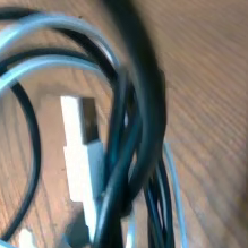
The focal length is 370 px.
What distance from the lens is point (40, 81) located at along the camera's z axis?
1.216 ft

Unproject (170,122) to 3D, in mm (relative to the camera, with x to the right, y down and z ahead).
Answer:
(31, 0, 254)

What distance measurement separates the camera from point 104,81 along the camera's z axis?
0.313 m

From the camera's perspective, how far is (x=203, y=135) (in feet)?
0.771

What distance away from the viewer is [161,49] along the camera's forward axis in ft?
0.957

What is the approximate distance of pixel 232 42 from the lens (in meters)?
0.255

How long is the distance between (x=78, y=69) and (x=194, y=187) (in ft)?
0.561

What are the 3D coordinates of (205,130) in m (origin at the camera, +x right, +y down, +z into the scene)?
(0.051, 0.005, 0.236)

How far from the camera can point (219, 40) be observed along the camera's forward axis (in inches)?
10.37

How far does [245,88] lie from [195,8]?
0.090 m

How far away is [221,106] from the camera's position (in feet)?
0.778

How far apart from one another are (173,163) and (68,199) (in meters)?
0.088

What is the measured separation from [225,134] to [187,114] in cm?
3.2

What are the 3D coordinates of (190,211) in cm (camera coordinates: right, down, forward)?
(3.9, 5.1, 21.6)

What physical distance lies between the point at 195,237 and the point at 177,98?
0.098 m

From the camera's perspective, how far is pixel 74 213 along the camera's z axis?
26.5 cm

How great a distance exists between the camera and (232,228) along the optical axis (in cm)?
19.8
